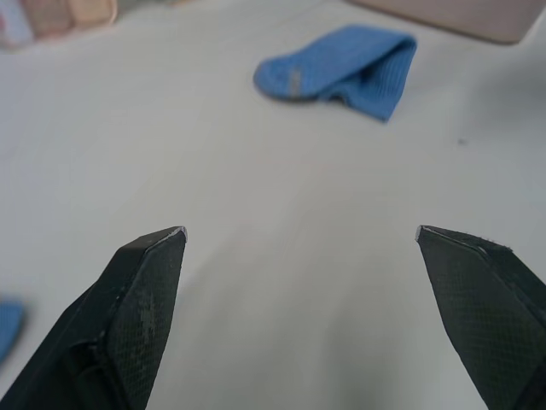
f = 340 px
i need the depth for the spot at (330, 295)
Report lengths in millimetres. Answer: 144 millimetres from the camera.
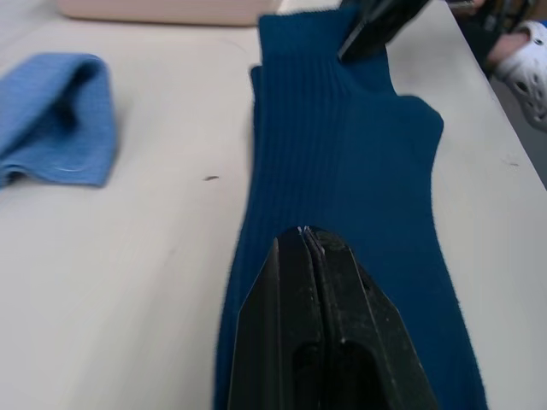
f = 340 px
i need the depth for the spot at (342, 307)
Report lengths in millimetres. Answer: 61 millimetres from the camera.
